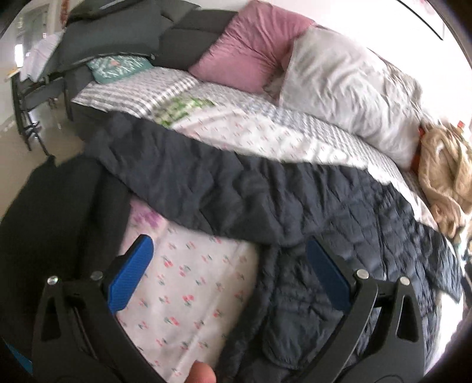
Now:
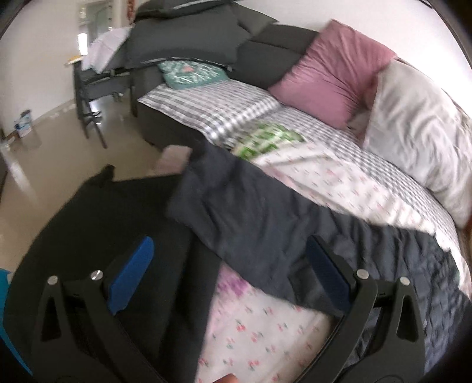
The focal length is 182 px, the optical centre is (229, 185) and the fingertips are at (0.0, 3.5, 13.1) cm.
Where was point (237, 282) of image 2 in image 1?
[150, 214]
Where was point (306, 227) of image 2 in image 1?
[210, 167]
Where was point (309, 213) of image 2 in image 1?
[212, 155]
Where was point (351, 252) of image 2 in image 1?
[261, 185]
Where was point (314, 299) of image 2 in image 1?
[229, 227]
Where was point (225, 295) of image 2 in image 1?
[141, 227]
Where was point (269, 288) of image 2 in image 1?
[182, 220]
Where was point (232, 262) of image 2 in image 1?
[141, 194]
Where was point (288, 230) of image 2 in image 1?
[190, 169]
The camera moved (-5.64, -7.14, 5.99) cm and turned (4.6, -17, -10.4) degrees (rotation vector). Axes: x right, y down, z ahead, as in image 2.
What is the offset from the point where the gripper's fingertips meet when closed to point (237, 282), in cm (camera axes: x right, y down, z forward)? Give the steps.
Match in image 1: (150, 214)
Lens distortion: too large to triangulate
Estimated depth ~ 19.9 cm
Right of the camera ~ 1.0 cm
Down from the camera ~ 11.9 cm
Offset = (right, down, depth) - fingertips = (1.0, 11.9, 19.9) - (0.0, 3.5, 13.1) = (1.0, 8.4, 6.8) cm
Is that point where the fingertips would close? no
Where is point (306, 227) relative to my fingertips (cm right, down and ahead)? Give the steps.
Match in image 1: (210, 167)
Lens distortion: too large to triangulate
Estimated depth ~ 26.4 cm
Right of the camera ~ 12.3 cm
Down from the camera ~ 6.7 cm
Offset = (right, down, depth) - fingertips = (12.3, 6.7, 26.4) - (0.0, 3.5, 13.1) = (12.3, 3.2, 13.3) cm
Is that point where the fingertips would close? no
